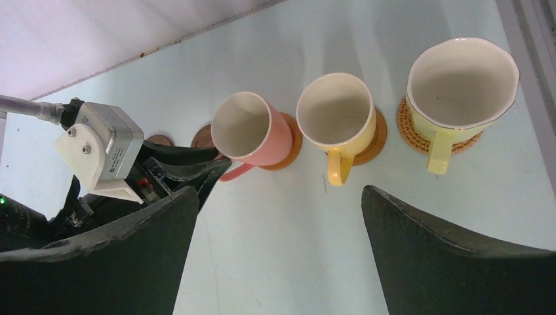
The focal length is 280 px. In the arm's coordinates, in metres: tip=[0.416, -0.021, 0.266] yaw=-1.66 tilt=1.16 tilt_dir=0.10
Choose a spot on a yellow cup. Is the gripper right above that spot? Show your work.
Yellow cup: at (338, 119)
Spot straight below the gripper: (355, 213)
Gap right in the image ≈ -0.009 m
Gap up in the image ≈ 0.121 m
Image right, in the arm's axes = (cos(yaw), sin(yaw)) = (cos(-1.66), sin(-1.66)) = (-0.089, -0.996)
Image up, in the arm's axes = (-sin(yaw), cos(yaw)) = (0.996, -0.089)
Move = gap right · image right + gap up · image up = -0.009 · (-0.089, -0.996) + 0.121 · (0.996, -0.089) = (0.121, -0.002) m
Goal = tip + move = (0.416, -0.021) + (0.121, -0.002) = (0.537, -0.023) m
Length of the move = √(0.121² + (-0.002)²) = 0.121 m
Lined up (within 0.02 m)? 0.121 ≥ 0.02, so no
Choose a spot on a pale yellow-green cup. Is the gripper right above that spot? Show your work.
Pale yellow-green cup: at (459, 82)
Spot straight below the gripper: (355, 213)
Gap right in the image ≈ 0.125 m
Gap up in the image ≈ 0.129 m
Image right, in the arm's axes = (cos(yaw), sin(yaw)) = (cos(-1.66), sin(-1.66)) = (-0.089, -0.996)
Image up, in the arm's axes = (-sin(yaw), cos(yaw)) = (0.996, -0.089)
Move = gap right · image right + gap up · image up = 0.125 · (-0.089, -0.996) + 0.129 · (0.996, -0.089) = (0.117, -0.136) m
Goal = tip + move = (0.416, -0.021) + (0.117, -0.136) = (0.533, -0.157) m
Length of the move = √(0.117² + (-0.136)²) = 0.179 m
Lined up (within 0.02 m)? 0.179 ≥ 0.02, so no
